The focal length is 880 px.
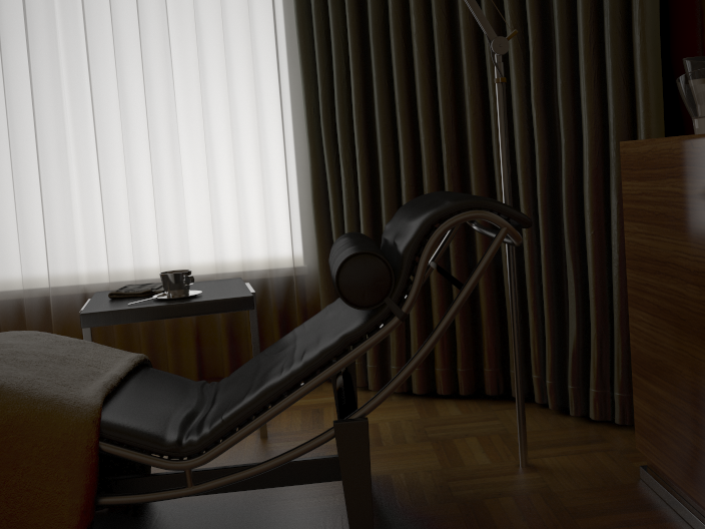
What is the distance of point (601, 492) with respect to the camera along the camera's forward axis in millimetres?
2277

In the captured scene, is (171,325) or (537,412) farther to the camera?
(171,325)

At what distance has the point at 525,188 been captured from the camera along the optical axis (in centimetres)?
297

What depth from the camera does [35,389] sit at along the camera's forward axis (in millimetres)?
1945

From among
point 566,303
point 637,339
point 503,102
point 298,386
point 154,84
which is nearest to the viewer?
point 298,386

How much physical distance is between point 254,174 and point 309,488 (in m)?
1.59

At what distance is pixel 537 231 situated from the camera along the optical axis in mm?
2993

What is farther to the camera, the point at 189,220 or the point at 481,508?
the point at 189,220

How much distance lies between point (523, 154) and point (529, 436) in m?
0.93

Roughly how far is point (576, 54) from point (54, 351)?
179 cm

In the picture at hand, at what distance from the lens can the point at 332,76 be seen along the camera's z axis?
11.4 feet

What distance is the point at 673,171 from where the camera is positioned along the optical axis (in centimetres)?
191

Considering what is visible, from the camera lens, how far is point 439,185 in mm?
3208

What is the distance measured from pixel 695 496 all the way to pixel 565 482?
46 cm

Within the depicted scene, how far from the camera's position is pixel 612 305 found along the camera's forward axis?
2.78 metres

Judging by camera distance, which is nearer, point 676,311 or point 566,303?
point 676,311

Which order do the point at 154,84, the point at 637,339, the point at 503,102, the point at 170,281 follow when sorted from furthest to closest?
1. the point at 154,84
2. the point at 170,281
3. the point at 503,102
4. the point at 637,339

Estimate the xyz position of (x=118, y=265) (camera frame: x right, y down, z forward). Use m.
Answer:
(-0.96, 0.00, 3.70)

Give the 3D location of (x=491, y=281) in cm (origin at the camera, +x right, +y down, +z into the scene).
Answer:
(50, 6, 315)

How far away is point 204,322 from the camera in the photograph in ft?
12.4

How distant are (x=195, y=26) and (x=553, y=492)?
233 cm

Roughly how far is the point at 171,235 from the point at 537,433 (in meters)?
1.73

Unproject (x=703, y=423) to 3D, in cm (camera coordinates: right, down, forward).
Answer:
(75, 34, 187)
